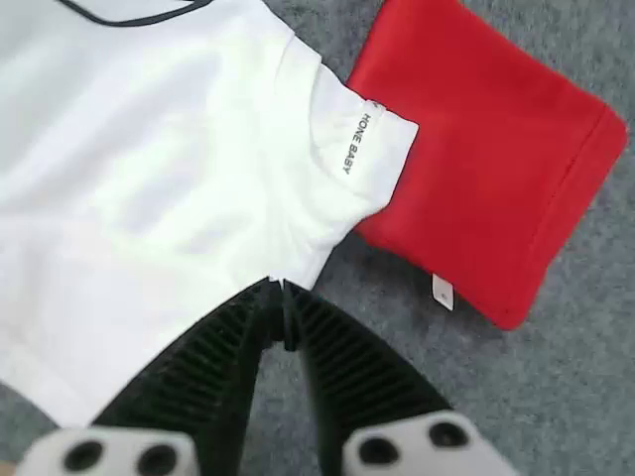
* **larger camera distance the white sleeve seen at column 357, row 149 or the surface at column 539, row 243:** the surface at column 539, row 243
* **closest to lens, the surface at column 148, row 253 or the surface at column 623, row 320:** the surface at column 148, row 253
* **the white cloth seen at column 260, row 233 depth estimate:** 21.7cm
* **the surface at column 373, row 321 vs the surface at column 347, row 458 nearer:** the surface at column 347, row 458
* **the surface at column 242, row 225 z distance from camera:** 21.7cm
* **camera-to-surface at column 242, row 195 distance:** 21.8cm
